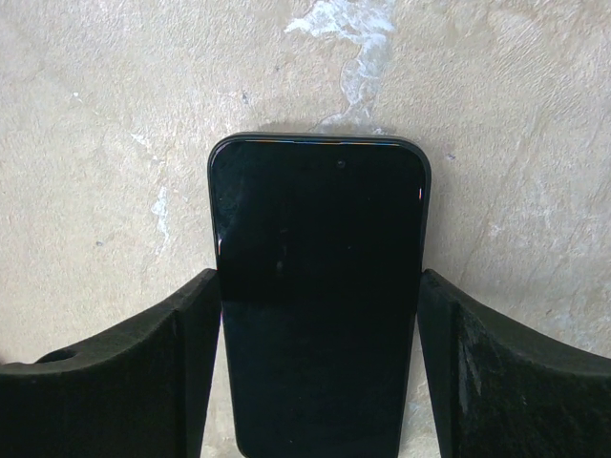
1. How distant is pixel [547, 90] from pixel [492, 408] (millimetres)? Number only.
94
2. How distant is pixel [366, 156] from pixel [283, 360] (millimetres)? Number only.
85
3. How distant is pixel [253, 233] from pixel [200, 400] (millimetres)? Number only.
54
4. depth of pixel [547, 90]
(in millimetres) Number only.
120
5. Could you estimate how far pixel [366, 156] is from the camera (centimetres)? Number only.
12.6
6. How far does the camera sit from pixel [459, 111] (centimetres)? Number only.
12.8
